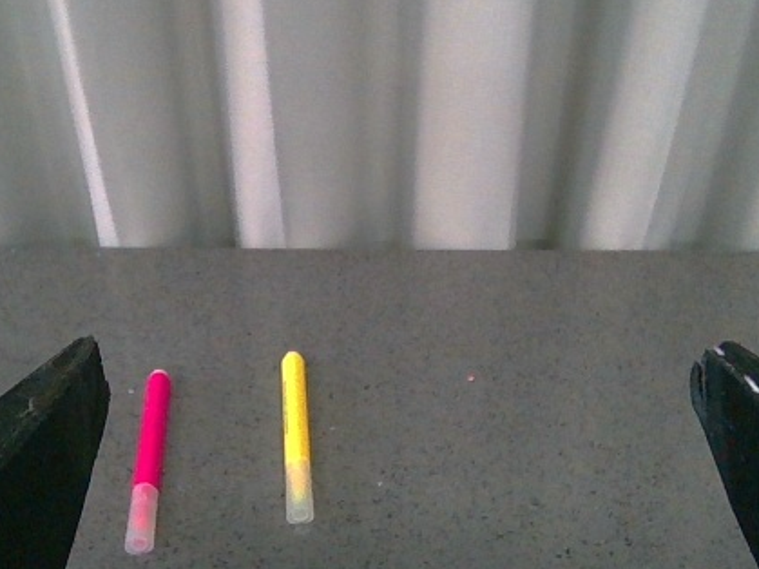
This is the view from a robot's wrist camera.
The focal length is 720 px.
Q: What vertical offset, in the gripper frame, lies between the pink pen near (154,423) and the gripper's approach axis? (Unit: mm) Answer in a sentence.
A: For the arm to point straight at the pink pen near (154,423), its up/down shift in the gripper's own frame is 282 millimeters down.
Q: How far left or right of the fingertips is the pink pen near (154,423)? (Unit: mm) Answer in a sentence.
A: Seen from the wrist camera, the pink pen near (154,423) is offset from the fingertips by 121 millimeters left.
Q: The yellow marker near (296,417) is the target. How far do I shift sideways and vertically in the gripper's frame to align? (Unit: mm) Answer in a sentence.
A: In the gripper's frame, pointing the fingers straight at the yellow marker near (296,417) calls for a shift of 31 millimeters left and 283 millimeters down.
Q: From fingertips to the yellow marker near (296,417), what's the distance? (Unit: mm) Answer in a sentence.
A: The yellow marker near (296,417) lies roughly 382 millimeters from the fingertips.
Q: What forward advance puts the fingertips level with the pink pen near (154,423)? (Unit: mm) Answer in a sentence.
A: For the fingertips to be even with the pink pen near (154,423), the arm must advance 250 millimeters.
